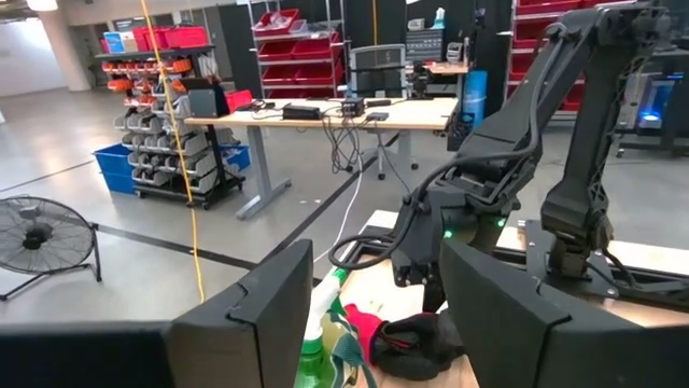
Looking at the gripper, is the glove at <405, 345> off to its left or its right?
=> right
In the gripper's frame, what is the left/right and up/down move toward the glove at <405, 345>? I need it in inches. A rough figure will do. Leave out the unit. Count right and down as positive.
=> (2, 11)
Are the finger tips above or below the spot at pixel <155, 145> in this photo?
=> below
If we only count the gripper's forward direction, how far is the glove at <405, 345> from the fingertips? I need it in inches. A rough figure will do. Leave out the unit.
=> 10
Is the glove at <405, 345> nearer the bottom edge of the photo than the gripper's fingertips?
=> yes
